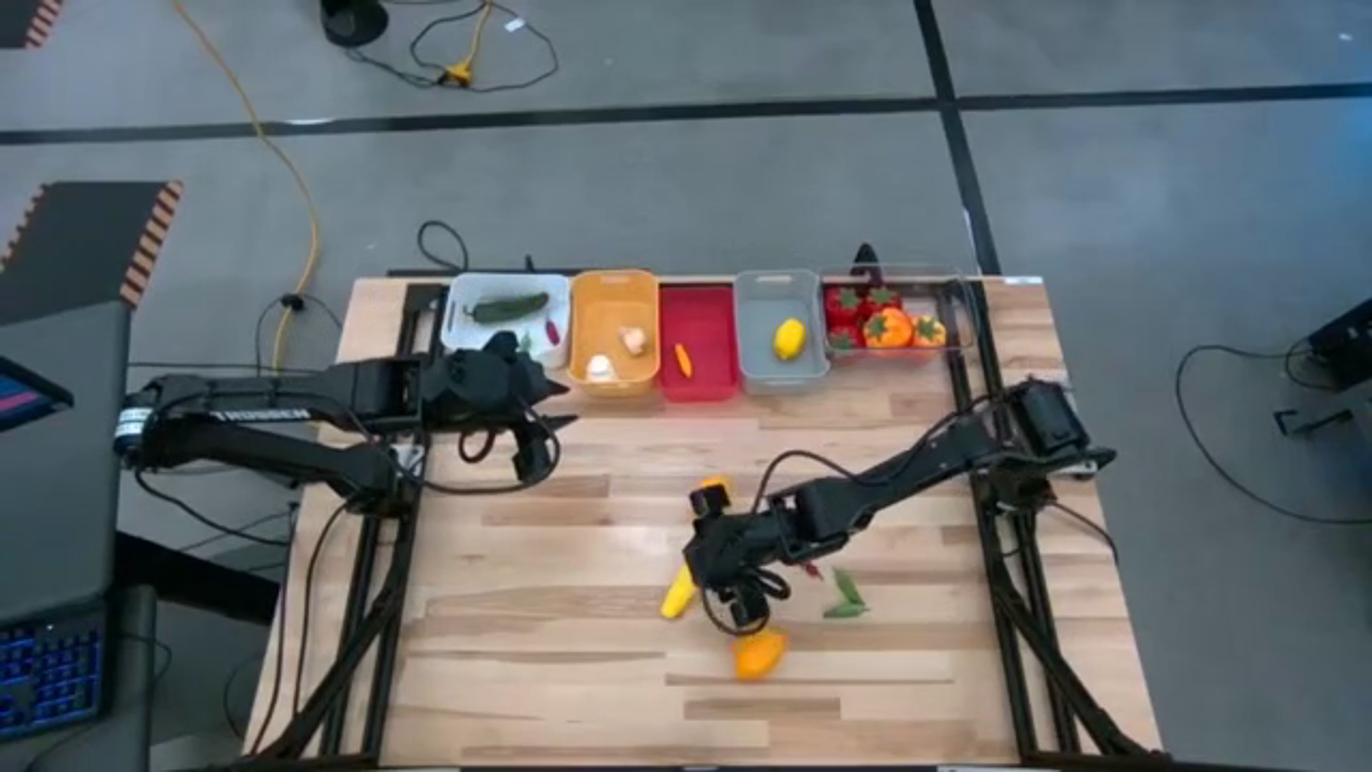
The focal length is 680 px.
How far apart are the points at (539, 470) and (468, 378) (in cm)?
15.2
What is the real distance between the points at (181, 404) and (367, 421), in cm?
17.9
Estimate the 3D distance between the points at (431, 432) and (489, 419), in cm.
6.5
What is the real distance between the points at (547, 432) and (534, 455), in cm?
3.9
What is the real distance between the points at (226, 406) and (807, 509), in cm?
61.3
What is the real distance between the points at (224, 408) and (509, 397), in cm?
27.8
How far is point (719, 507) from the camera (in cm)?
89.1
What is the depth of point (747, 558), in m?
0.751
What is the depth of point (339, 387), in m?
0.701
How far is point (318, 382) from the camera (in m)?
0.705
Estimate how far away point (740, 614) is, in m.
0.852
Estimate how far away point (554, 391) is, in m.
0.888
